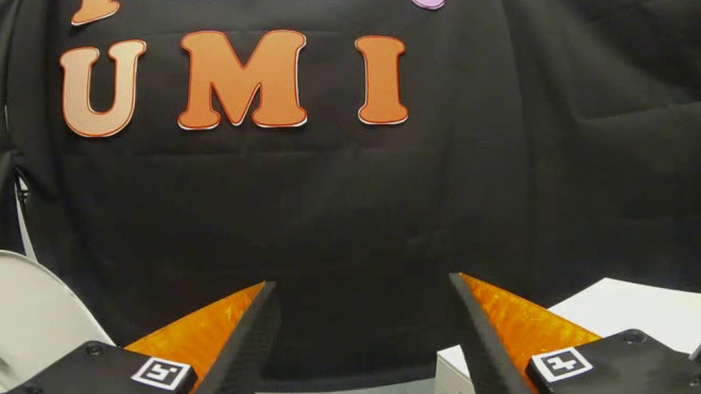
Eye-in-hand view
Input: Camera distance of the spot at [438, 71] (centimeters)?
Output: The spot at [438, 71] lies at roughly 111.2cm from the camera.
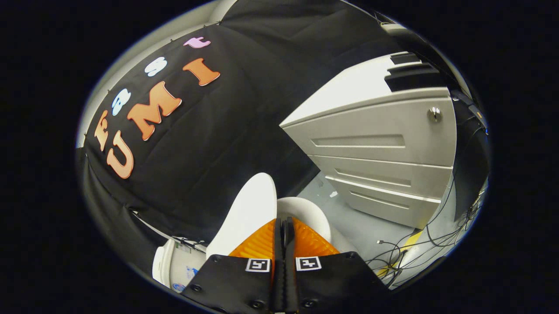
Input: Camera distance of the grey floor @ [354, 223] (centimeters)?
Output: The grey floor @ [354, 223] lies at roughly 60.1cm from the camera.
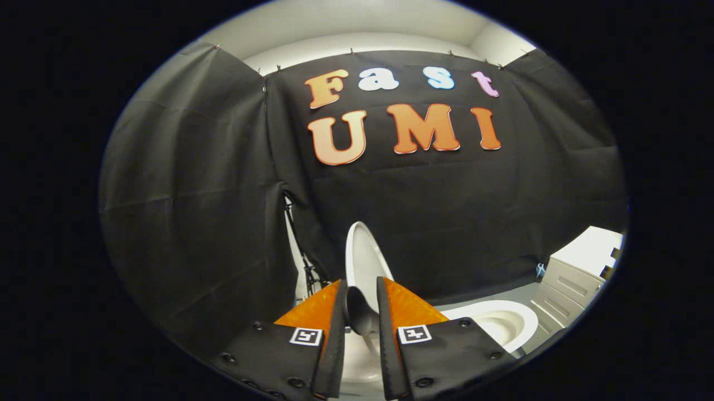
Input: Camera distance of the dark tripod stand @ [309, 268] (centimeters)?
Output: The dark tripod stand @ [309, 268] lies at roughly 123.4cm from the camera.
